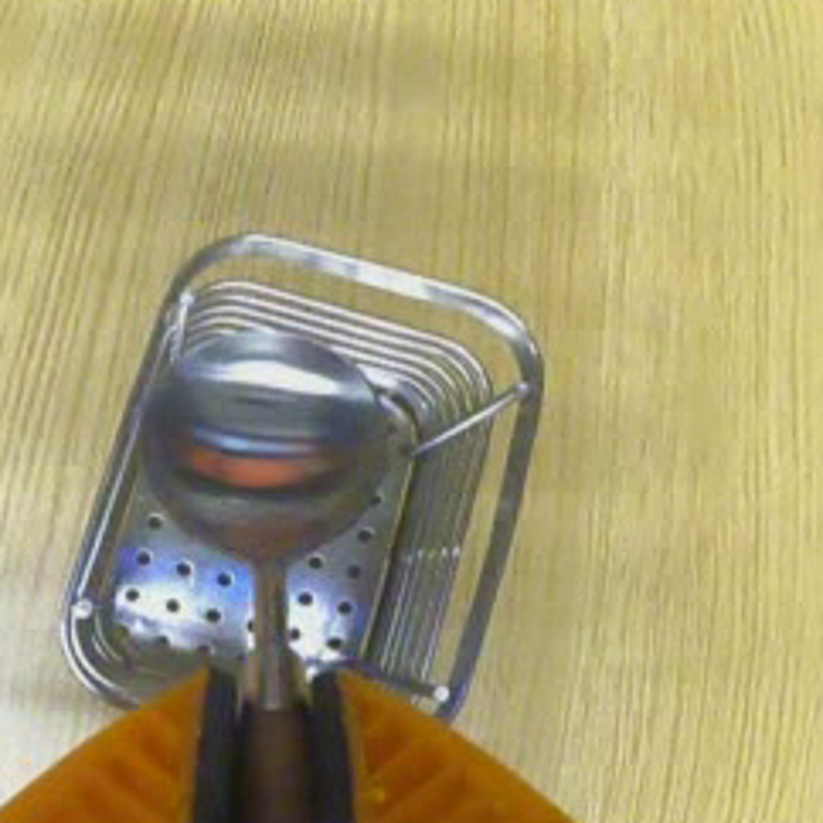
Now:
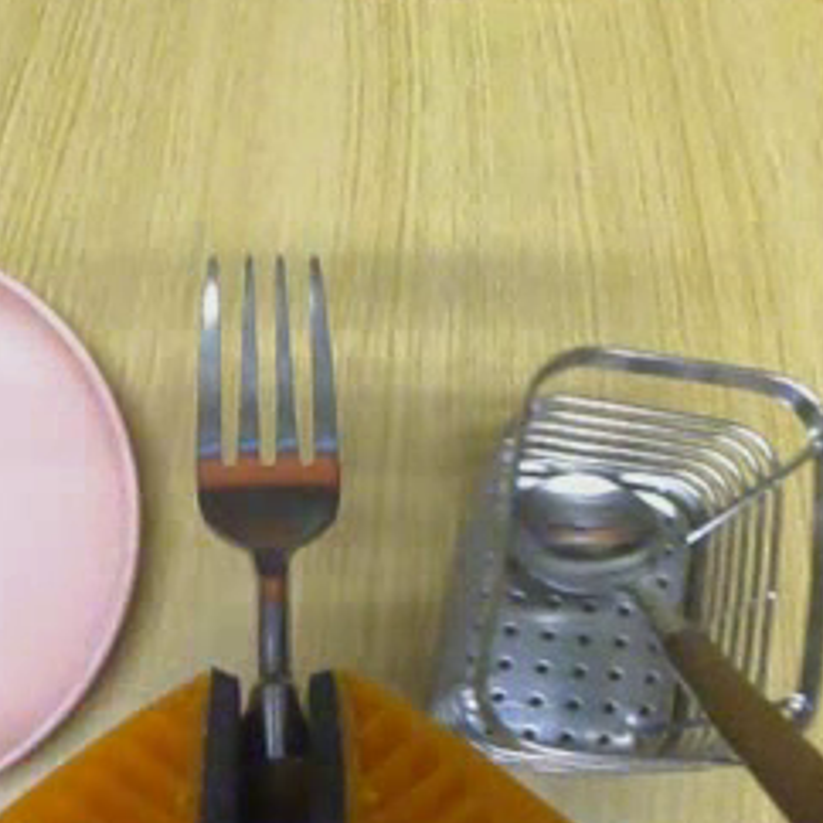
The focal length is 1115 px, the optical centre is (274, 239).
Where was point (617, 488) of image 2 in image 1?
[331, 377]
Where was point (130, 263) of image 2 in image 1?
out of view
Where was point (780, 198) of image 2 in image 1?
[602, 79]
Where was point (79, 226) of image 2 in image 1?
out of view
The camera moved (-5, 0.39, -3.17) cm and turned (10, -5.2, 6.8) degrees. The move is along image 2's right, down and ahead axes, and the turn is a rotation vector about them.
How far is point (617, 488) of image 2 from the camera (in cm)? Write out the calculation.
In image 1: (331, 377)
Lens distortion: too large to triangulate
Depth by eye ≈ 29.9 cm
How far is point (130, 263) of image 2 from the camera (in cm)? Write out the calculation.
In image 1: out of view, so can't triangulate
Depth by eye ≈ 37.3 cm
